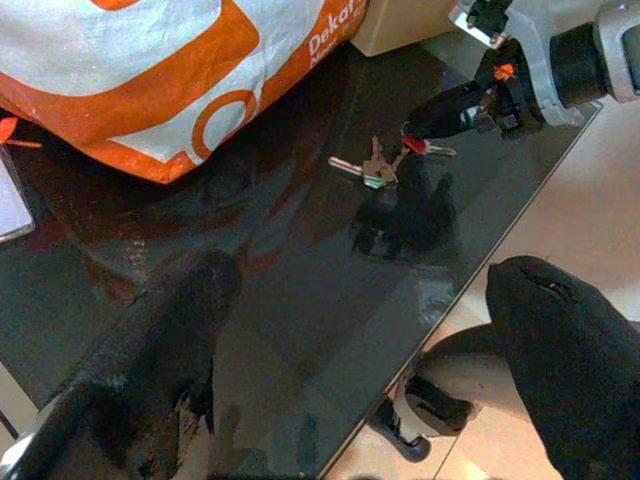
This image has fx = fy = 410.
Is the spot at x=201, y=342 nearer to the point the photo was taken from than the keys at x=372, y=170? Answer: yes
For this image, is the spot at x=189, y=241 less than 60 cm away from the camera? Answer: yes
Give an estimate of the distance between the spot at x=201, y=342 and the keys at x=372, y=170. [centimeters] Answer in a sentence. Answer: Taking depth into account, the spot at x=201, y=342 and the keys at x=372, y=170 are 26.4 cm apart.
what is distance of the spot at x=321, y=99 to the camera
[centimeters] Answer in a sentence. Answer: The z-distance from the camera to the spot at x=321, y=99 is 35.0 cm.
